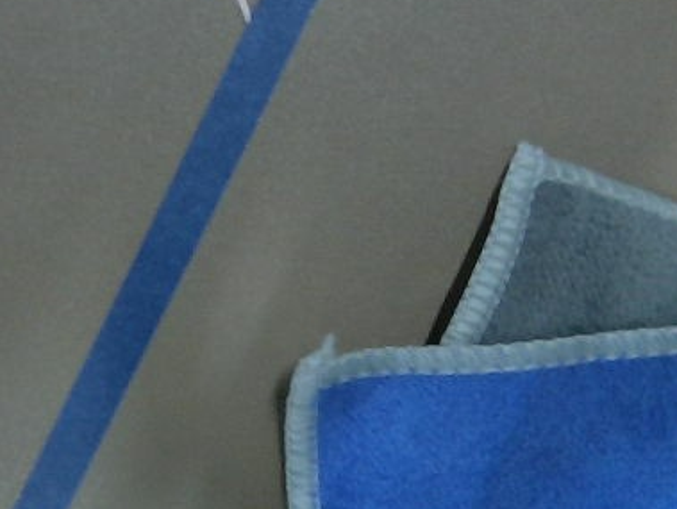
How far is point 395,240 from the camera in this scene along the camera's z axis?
0.174m

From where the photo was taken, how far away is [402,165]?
172 mm

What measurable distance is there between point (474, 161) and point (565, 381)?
0.050 meters

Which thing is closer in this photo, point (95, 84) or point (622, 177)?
point (95, 84)

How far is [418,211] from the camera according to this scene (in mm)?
174

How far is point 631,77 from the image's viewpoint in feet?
0.590

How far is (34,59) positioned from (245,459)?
3.58 inches

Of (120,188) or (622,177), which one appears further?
(622,177)

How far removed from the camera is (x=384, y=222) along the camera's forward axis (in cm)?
17.3

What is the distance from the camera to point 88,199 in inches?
6.33

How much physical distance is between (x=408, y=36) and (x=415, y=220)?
0.120 feet

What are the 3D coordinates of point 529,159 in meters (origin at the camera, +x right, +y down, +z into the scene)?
(0.039, -0.019, 0.177)

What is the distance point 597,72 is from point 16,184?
120mm

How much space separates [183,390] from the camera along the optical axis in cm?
16.9

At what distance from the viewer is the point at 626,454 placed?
181mm

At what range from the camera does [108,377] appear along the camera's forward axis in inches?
6.52

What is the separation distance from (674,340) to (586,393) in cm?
2.1

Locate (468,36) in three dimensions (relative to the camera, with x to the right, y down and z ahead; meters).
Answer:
(0.026, -0.044, 0.172)

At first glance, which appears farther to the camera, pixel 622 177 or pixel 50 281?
pixel 622 177

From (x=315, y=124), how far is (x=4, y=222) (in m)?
0.064

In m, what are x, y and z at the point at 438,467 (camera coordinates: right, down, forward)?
(0.021, 0.045, 0.176)
